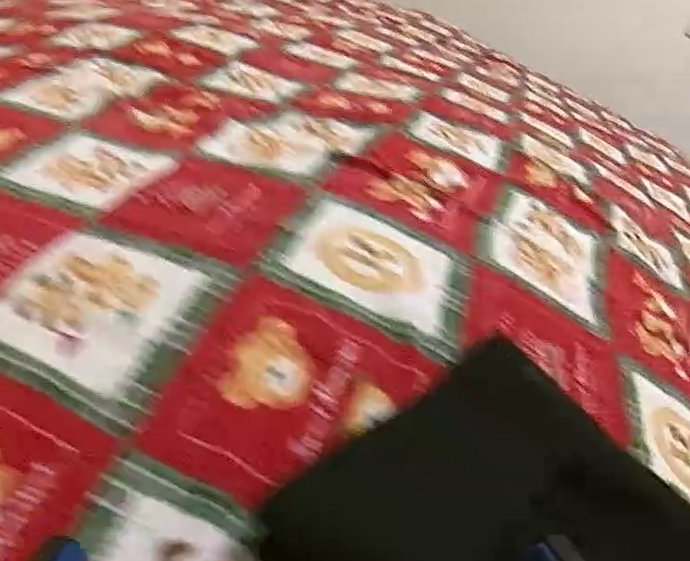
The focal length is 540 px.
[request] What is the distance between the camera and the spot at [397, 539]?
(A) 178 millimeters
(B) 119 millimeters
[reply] B
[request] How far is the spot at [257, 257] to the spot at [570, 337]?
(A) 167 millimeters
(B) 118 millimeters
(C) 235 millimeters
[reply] A
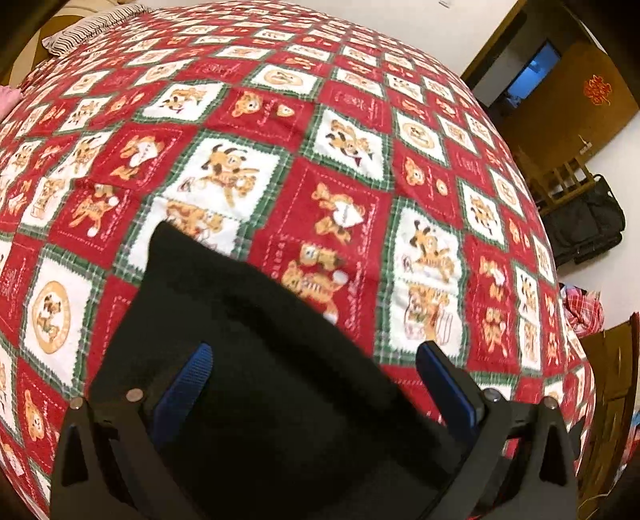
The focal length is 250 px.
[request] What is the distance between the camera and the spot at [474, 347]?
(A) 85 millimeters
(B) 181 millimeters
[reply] B
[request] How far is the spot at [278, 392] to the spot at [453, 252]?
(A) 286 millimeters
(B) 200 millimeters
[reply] B
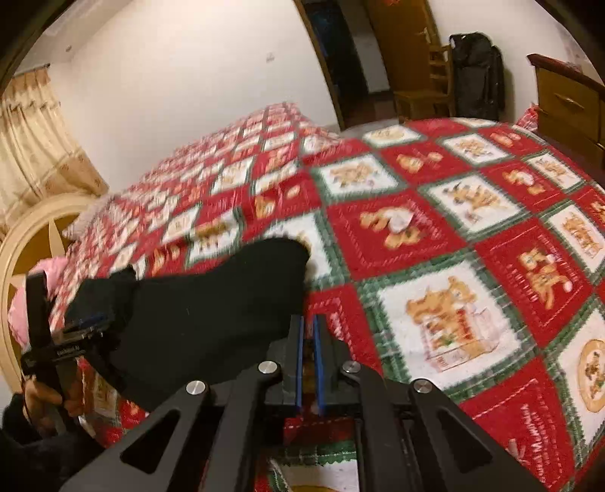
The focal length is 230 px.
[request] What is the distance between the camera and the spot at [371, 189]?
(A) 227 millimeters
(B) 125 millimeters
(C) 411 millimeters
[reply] A
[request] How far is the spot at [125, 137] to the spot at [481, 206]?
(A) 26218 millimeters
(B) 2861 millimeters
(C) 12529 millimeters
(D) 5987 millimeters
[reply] B
